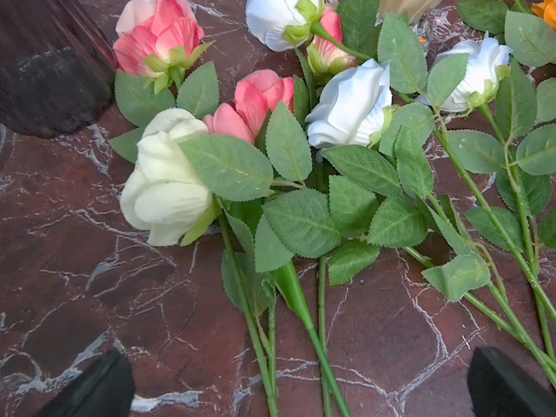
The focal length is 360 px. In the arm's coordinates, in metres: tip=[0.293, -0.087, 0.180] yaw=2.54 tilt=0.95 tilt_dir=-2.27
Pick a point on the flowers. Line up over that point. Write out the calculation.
Flowers: pixel (351, 108)
Spot straight below the gripper: (270, 358)
Offset right in the image: about 0.049 m
Offset up in the image: about 0.146 m
Image right, in the arm's axes = (cos(yaw), sin(yaw)) = (cos(2.54), sin(2.54)) = (-0.824, 0.566)
Image up, in the arm's axes = (-sin(yaw), cos(yaw)) = (-0.566, -0.824)
Move = offset right * image right + offset up * image up = 0.049 * (-0.824, 0.566) + 0.146 * (-0.566, -0.824) = (-0.123, -0.093) m
New position = tip + move = (0.293, -0.087) + (-0.123, -0.093) = (0.170, -0.180) m
Length of the move = sqrt((-0.123)^2 + (-0.093)^2) = 0.154 m
Lined up already (within 0.02 m)? 0.154 >= 0.02, so no
